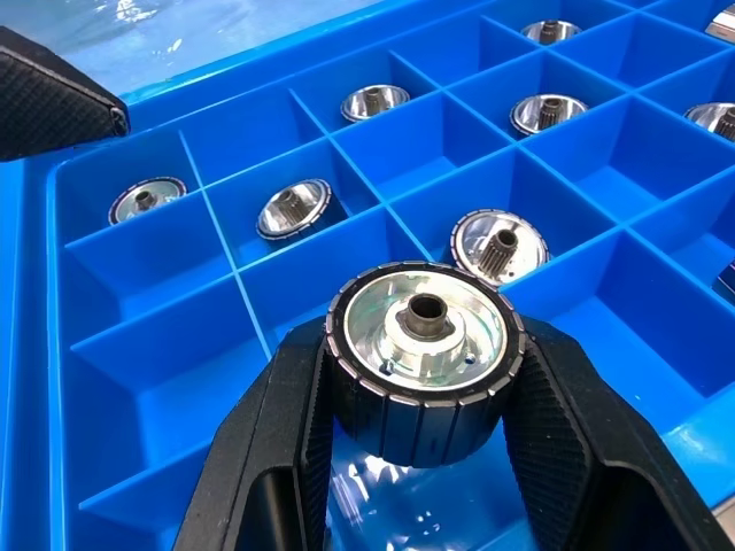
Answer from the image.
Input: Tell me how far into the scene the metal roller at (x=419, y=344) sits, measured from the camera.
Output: Approx. 7.9 centimetres
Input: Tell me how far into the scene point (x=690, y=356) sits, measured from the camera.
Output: Approx. 13.6 centimetres
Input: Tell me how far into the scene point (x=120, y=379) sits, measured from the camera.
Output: Approx. 15.2 centimetres
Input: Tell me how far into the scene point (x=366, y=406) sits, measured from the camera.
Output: Approx. 7.7 centimetres
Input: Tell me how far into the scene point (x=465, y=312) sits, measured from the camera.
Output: Approx. 8.9 centimetres
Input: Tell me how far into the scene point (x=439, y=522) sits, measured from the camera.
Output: Approx. 12.5 centimetres
